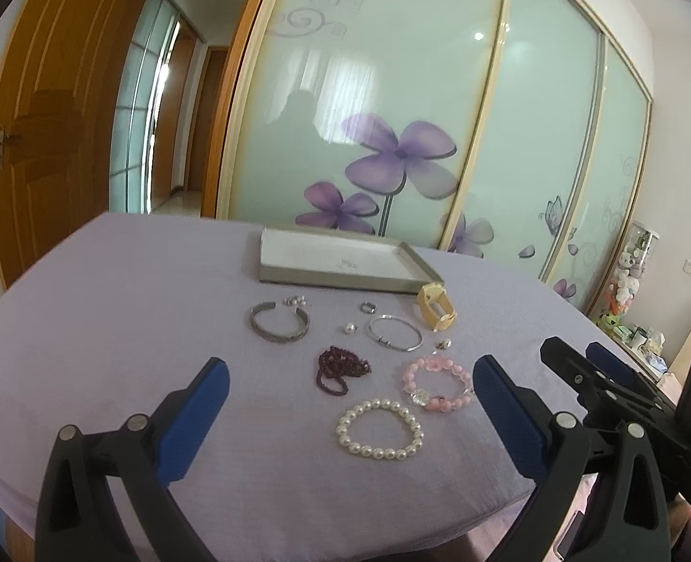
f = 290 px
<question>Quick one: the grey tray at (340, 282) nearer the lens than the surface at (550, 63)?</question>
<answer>yes</answer>
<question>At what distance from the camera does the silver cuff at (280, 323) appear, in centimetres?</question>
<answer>~32.6cm</answer>
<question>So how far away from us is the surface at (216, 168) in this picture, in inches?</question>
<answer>~31.1in</answer>
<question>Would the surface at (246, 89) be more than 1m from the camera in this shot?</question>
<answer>no</answer>
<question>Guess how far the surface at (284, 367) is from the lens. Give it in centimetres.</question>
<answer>~26.7cm</answer>
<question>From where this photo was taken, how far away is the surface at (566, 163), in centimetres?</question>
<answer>~109.0cm</answer>
